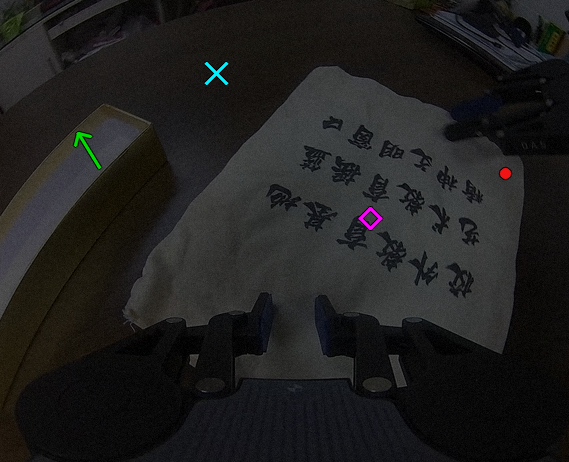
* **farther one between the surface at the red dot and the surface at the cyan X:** the surface at the cyan X
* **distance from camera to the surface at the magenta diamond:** 20 cm
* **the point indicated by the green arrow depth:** 20 cm
